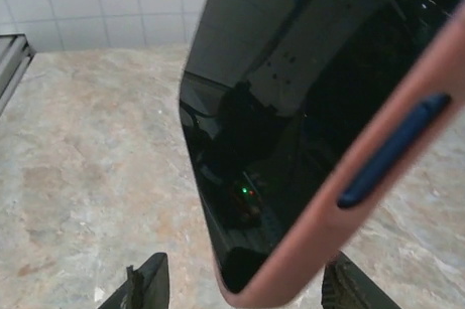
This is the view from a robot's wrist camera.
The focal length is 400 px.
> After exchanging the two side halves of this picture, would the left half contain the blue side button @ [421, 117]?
yes
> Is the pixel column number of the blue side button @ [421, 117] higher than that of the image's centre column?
yes
